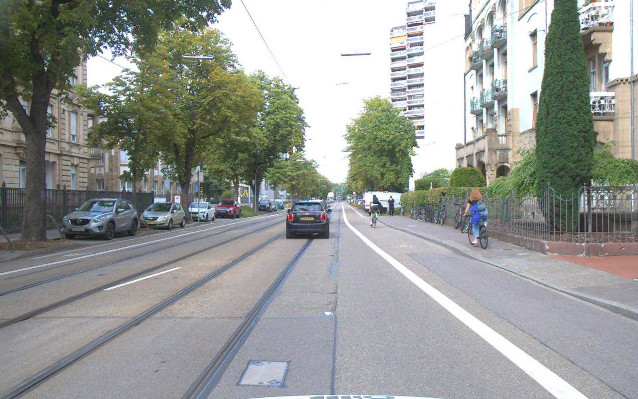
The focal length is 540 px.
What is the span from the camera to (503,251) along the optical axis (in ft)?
49.4

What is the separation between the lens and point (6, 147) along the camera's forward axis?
108 feet

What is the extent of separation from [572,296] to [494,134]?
2712 cm

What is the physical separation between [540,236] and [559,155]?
2244mm

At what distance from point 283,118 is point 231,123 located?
2580cm

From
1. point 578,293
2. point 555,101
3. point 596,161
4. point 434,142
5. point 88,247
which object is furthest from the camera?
point 434,142

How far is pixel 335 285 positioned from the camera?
9.54 m

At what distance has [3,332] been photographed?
623cm

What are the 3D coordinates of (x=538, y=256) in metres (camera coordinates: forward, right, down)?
(13.77, 5.50, 1.46)

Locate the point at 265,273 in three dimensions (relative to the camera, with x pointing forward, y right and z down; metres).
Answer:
(10.87, -1.20, 1.49)

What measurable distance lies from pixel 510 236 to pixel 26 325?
46.9 ft

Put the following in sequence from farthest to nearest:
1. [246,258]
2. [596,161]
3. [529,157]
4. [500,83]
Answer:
1. [500,83]
2. [529,157]
3. [596,161]
4. [246,258]

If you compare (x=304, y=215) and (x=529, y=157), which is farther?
(x=304, y=215)

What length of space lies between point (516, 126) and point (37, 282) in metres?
30.5

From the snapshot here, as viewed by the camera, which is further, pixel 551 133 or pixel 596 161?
pixel 596 161

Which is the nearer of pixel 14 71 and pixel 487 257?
pixel 487 257

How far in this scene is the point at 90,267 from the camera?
12335 millimetres

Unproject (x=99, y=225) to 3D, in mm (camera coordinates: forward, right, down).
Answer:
(21685, -9072, 1138)

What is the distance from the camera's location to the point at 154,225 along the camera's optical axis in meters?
29.5

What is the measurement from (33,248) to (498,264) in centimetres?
1398

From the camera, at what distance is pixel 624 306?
769 centimetres

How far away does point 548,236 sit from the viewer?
47.8 feet

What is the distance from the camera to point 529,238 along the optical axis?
15.4 m
